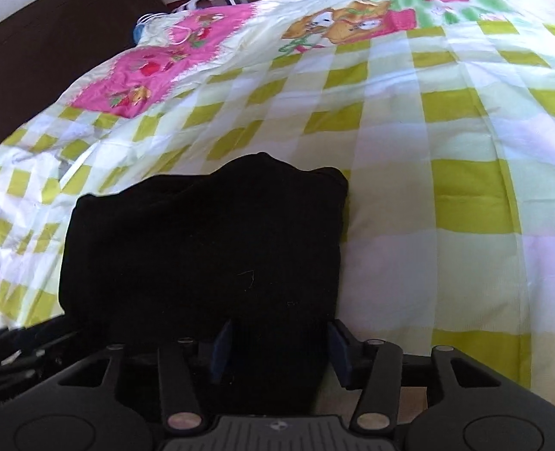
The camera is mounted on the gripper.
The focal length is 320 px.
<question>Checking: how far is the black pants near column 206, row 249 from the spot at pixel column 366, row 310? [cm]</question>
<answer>8.4</answer>
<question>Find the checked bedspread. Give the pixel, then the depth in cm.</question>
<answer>column 469, row 193, 17.1 cm</answer>
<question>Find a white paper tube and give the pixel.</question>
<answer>No white paper tube visible</answer>
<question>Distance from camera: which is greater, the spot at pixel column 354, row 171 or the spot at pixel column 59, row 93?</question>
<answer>spot at pixel column 59, row 93</answer>
